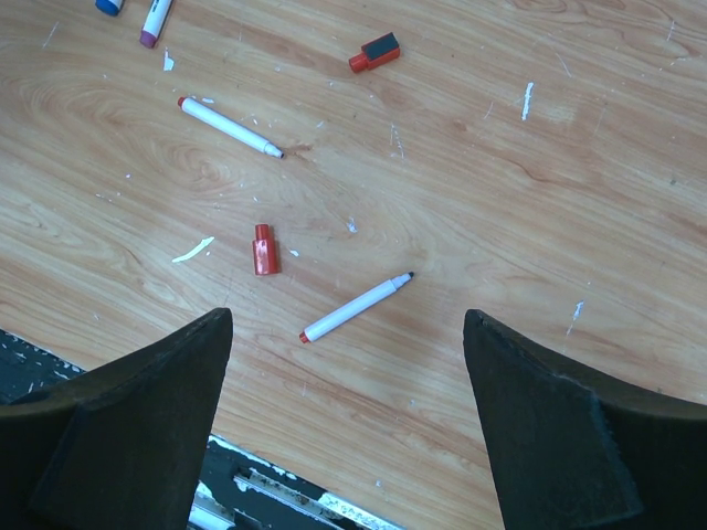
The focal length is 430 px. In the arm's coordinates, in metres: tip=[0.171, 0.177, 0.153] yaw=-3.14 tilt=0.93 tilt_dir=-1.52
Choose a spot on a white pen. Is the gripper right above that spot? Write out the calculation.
White pen: pixel (369, 298)
Going straight down, the gripper lands at: (354, 304)
Gap right in the image ≈ 0.010 m
Gap up in the image ≈ 0.004 m
Image right, in the arm's axes = (cos(yaw), sin(yaw)) = (cos(-3.14), sin(-3.14)) = (-1.000, -0.002)
Image up, in the arm's axes = (-sin(yaw), cos(yaw)) = (0.002, -1.000)
Move = gap right * image right + gap up * image up = 0.010 * (-1.000, -0.002) + 0.004 * (0.002, -1.000) = (-0.010, -0.004) m
Target = tip + move = (0.171, 0.177) + (-0.010, -0.004) = (0.161, 0.173) m
Length of the move = sqrt((-0.010)^2 + (-0.004)^2) = 0.011 m
Lined up (within 0.02 m)? 0.011 < 0.02, so yes
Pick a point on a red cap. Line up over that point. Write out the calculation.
Red cap: pixel (263, 245)
Going straight down, the gripper lands at: (354, 304)
Gap right in the image ≈ -0.061 m
Gap up in the image ≈ 0.039 m
Image right, in the arm's axes = (cos(yaw), sin(yaw)) = (cos(-3.14), sin(-3.14)) = (-1.000, -0.002)
Image up, in the arm's axes = (-sin(yaw), cos(yaw)) = (0.002, -1.000)
Move = gap right * image right + gap up * image up = -0.061 * (-1.000, -0.002) + 0.039 * (0.002, -1.000) = (0.061, -0.039) m
Target = tip + move = (0.171, 0.177) + (0.061, -0.039) = (0.232, 0.138) m
Length of the move = sqrt(0.061^2 + (-0.039)^2) = 0.072 m
Lined up to begin with (within 0.02 m)? 0.072 >= 0.02, so no
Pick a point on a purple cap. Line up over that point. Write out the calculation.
Purple cap: pixel (148, 39)
Going straight down, the gripper lands at: (354, 304)
Gap right in the image ≈ -0.146 m
Gap up in the image ≈ 0.185 m
Image right, in the arm's axes = (cos(yaw), sin(yaw)) = (cos(-3.14), sin(-3.14)) = (-1.000, -0.002)
Image up, in the arm's axes = (-sin(yaw), cos(yaw)) = (0.002, -1.000)
Move = gap right * image right + gap up * image up = -0.146 * (-1.000, -0.002) + 0.185 * (0.002, -1.000) = (0.146, -0.185) m
Target = tip + move = (0.171, 0.177) + (0.146, -0.185) = (0.317, -0.008) m
Length of the move = sqrt(0.146^2 + (-0.185)^2) = 0.236 m
Lined up to begin with (within 0.02 m)? 0.236 >= 0.02, so no
